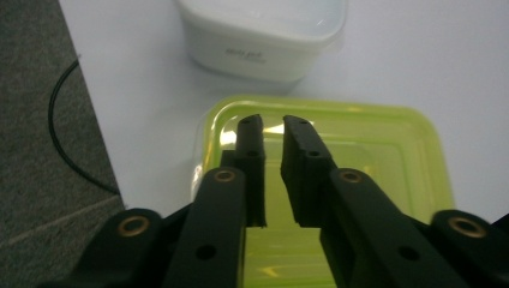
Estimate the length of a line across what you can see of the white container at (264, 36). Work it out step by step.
Physical span: about 9.8 cm
Edges: (186, 40), (333, 40)
Span in pixels = 333 - 186 = 147 px
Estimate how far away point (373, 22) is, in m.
0.249
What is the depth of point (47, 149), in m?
0.799
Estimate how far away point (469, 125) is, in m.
0.234
